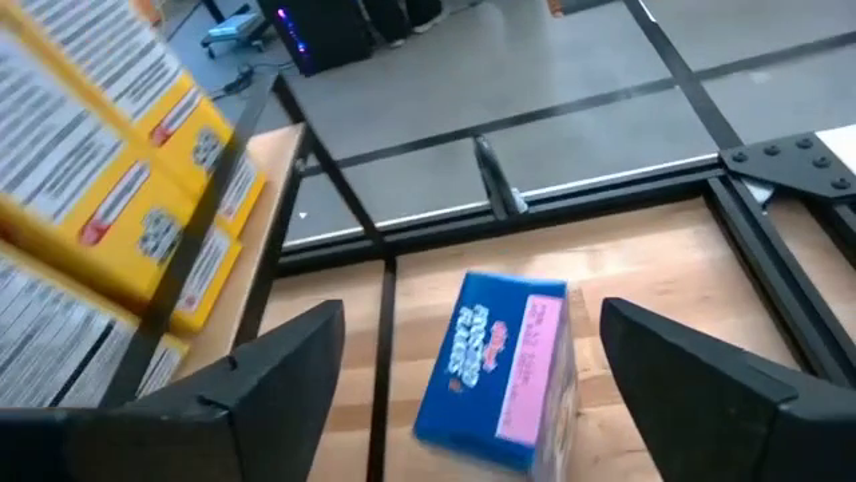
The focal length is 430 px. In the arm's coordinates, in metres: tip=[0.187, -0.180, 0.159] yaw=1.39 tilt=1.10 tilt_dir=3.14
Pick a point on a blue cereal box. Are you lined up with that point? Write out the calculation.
Blue cereal box: at (498, 407)
Spot straight below the gripper: (519, 395)
Error right in the picture: about -0.008 m
Error up in the picture: about -0.003 m
Picture right, in the arm's axes = (cos(yaw), sin(yaw)) = (cos(1.39), sin(1.39)) = (0.180, 0.984)
Picture up, in the arm's axes = (-sin(yaw), cos(yaw)) = (-0.984, 0.180)
Move = error right * picture right + error up * picture up = -0.008 * (0.180, 0.984) + (-0.003) * (-0.984, 0.180) = (0.002, -0.008) m
Target = tip + move = (0.187, -0.180) + (0.002, -0.008) = (0.189, -0.188) m
Length of the move = sqrt(0.002^2 + (-0.008)^2) = 0.008 m
Lined up (within 0.02 m)? 0.008 < 0.02, so yes
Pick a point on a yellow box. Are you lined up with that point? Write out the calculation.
Yellow box: at (102, 46)
Spot straight below the gripper: (519, 395)
Error right in the picture: about -0.107 m
Error up in the picture: about 0.084 m
Picture right, in the arm's axes = (cos(yaw), sin(yaw)) = (cos(1.39), sin(1.39)) = (0.180, 0.984)
Picture up, in the arm's axes = (-sin(yaw), cos(yaw)) = (-0.984, 0.180)
Move = error right * picture right + error up * picture up = -0.107 * (0.180, 0.984) + 0.084 * (-0.984, 0.180) = (-0.102, -0.090) m
Target = tip + move = (0.187, -0.180) + (-0.102, -0.090) = (0.085, -0.270) m
Length of the move = sqrt((-0.102)^2 + (-0.090)^2) = 0.136 m
Lined up (within 0.02 m)? 0.136 >= 0.02, so no
